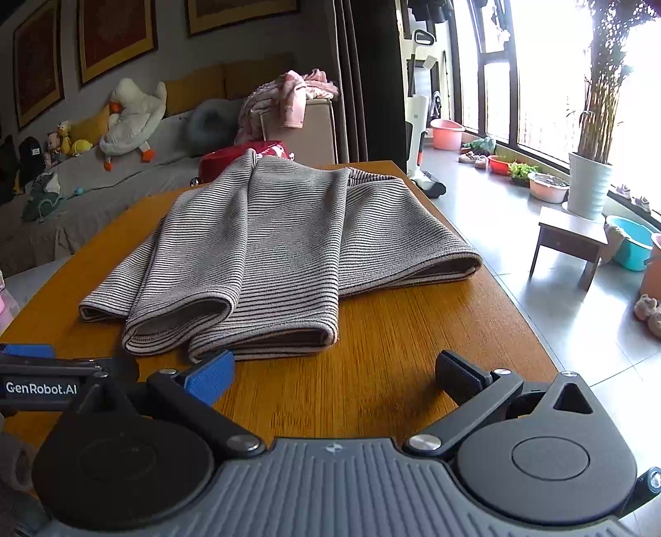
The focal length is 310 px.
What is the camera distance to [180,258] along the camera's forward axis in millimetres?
266

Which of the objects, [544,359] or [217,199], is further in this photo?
[217,199]

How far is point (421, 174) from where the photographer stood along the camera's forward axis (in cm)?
195.0

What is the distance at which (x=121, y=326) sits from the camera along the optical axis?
0.696 ft

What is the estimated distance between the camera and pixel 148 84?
1433 mm

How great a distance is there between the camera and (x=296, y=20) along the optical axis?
133.4 cm

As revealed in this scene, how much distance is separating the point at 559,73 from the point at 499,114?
1145 mm

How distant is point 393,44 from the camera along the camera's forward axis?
1.208m

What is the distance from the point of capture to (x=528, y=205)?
70.62 inches

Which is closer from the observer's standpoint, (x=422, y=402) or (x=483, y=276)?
(x=422, y=402)

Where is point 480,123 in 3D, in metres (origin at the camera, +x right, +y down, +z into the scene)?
(1.803, -1.928, 3.135)

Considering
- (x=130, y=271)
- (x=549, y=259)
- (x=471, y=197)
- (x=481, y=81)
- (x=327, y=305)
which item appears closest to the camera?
(x=327, y=305)

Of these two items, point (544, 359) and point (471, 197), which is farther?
point (471, 197)

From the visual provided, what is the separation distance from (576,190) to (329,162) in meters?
1.528

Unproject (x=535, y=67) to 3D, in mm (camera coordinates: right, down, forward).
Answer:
(1817, -1920, 1832)

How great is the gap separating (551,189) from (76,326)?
2.472m

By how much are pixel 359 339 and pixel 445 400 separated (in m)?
0.066

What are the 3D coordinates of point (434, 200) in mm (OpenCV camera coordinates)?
(646, -509, 1874)

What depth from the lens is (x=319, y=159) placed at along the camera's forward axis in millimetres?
1006

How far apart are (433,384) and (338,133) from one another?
117.0 cm

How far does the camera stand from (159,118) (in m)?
1.415

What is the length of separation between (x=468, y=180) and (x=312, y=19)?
5.634ft

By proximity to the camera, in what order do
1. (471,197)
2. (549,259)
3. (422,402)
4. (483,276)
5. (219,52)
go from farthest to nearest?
(471,197), (219,52), (549,259), (483,276), (422,402)
